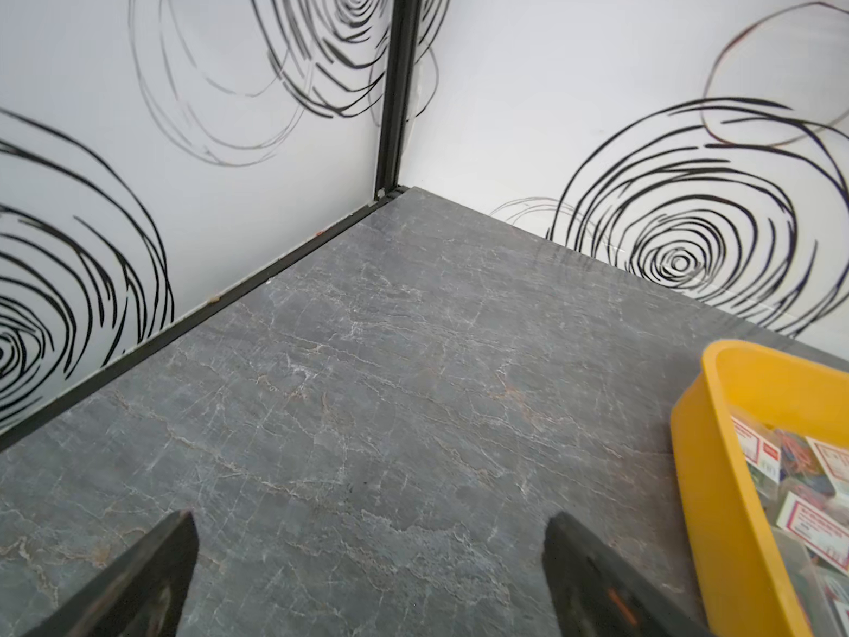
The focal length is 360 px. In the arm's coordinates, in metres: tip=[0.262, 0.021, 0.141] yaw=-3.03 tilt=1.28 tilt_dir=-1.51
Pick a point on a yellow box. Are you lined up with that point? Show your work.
Yellow box: pixel (755, 604)
Going straight down, the gripper lands at: (327, 626)
Gap right in the image ~ 0.202 m
Gap up in the image ~ 0.003 m
Image right, in the arm's axes = (cos(yaw), sin(yaw)) = (cos(-3.03), sin(-3.03)) = (-0.994, -0.111)
Image up, in the arm's axes = (-sin(yaw), cos(yaw)) = (0.111, -0.994)
Move = gap right * image right + gap up * image up = 0.202 * (-0.994, -0.111) + 0.003 * (0.111, -0.994) = (-0.200, -0.025) m
Target = tip + move = (0.262, 0.021) + (-0.200, -0.025) = (0.062, -0.004) m
Length of the move = sqrt((-0.200)**2 + (-0.025)**2) = 0.202 m
Lined up (within 0.02 m)? 0.202 >= 0.02, so no
